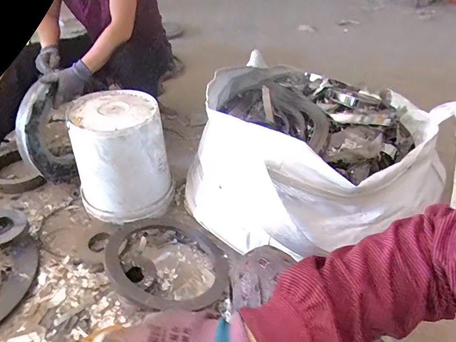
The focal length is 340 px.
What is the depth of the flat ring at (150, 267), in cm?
97.8
